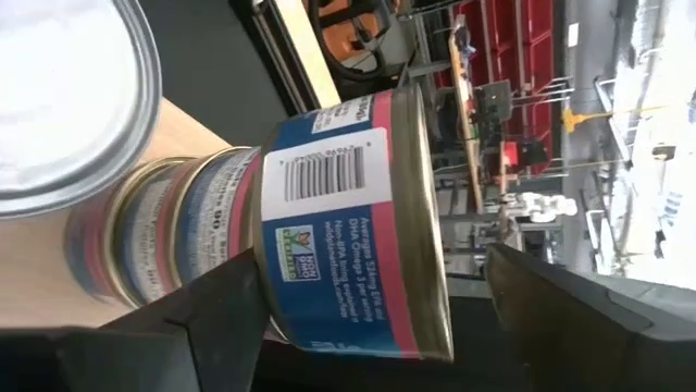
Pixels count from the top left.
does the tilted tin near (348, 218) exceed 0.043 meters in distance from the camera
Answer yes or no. yes
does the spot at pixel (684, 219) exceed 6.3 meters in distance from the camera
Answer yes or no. no
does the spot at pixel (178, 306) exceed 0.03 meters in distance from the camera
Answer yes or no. yes
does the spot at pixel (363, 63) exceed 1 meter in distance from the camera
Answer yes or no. yes
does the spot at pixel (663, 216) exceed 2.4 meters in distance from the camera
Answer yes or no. yes
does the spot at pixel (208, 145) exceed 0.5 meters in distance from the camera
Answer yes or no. no
